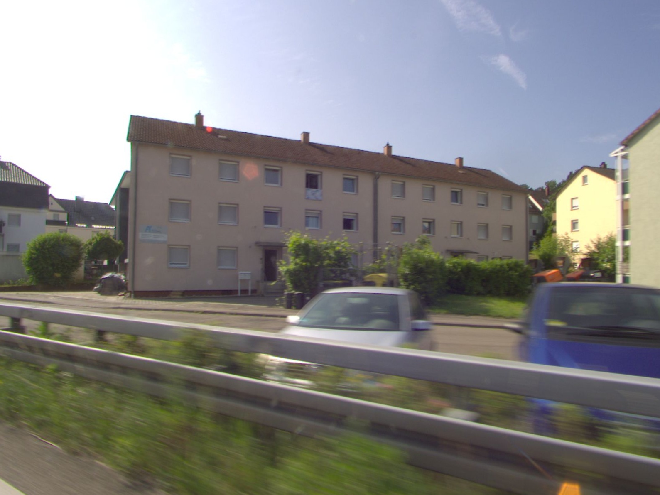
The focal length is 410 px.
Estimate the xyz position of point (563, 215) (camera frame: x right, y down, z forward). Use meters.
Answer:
(32.27, -4.29, 56.11)

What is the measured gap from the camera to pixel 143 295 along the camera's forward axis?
23.5 m

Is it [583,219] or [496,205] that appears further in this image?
[583,219]

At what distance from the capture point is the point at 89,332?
4.47 metres

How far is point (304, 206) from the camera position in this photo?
1093 inches

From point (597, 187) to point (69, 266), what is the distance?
57.7 meters

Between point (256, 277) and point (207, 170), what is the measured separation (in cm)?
702

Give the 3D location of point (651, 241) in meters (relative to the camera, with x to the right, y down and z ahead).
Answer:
(16.70, -0.32, 20.97)

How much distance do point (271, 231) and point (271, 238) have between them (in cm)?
42

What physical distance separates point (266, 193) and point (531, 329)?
23258 millimetres

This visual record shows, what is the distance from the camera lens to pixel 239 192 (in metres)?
26.0

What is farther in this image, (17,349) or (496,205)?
(496,205)

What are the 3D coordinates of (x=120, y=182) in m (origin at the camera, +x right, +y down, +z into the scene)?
(-23.09, -6.89, 45.40)

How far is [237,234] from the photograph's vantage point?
1017 inches

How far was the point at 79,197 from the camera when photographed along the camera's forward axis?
72740 mm

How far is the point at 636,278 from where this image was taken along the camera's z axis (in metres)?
21.5

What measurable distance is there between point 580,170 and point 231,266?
161 feet

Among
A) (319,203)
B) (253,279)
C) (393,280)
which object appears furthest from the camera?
(319,203)

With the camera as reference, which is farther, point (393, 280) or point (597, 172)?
point (597, 172)

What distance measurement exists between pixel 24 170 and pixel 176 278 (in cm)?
3959

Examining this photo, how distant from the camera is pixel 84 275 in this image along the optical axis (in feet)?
113

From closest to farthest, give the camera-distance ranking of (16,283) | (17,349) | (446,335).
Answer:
1. (17,349)
2. (446,335)
3. (16,283)

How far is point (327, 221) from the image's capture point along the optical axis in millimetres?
28390
